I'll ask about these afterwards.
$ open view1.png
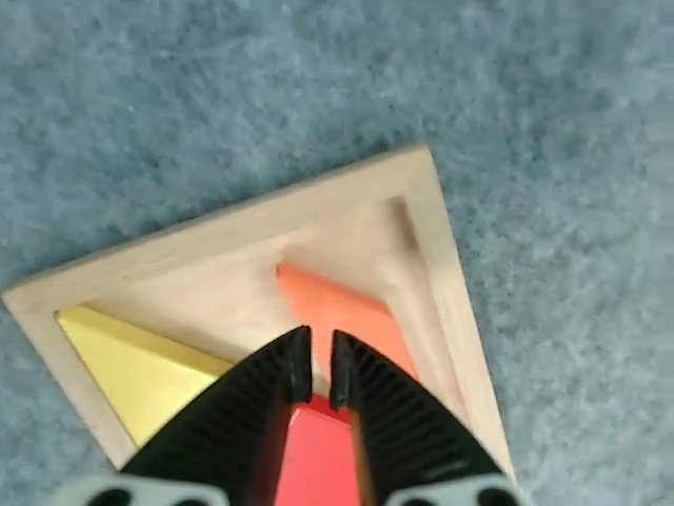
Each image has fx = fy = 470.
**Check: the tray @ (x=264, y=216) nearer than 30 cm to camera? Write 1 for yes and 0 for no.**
1

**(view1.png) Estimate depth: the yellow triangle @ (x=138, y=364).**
Approximately 13.5 cm.

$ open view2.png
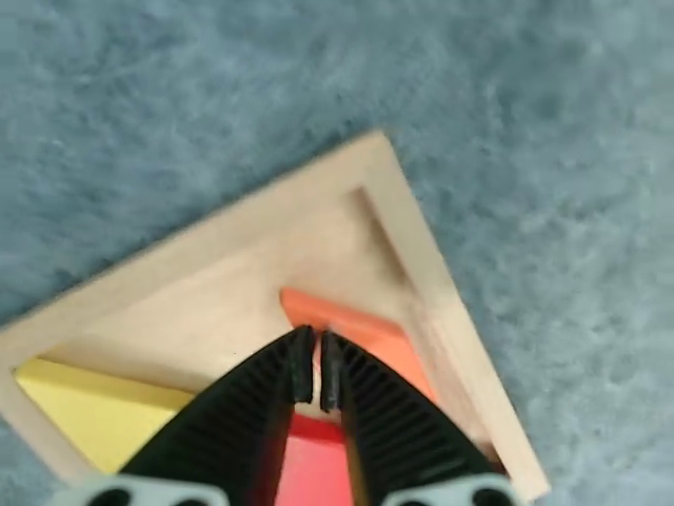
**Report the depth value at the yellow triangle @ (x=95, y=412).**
Approximately 12.4 cm.

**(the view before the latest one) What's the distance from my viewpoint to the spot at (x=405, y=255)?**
Approximately 13.6 cm.

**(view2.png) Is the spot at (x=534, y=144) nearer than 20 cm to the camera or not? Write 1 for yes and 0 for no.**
1

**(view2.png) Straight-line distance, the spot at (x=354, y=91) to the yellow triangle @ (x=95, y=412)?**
Approximately 10.5 cm.

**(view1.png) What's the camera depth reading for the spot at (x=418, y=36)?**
Approximately 11.8 cm.

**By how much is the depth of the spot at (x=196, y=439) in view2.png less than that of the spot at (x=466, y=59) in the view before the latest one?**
3.6 cm.

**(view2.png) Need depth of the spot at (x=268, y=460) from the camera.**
Approximately 8.7 cm.

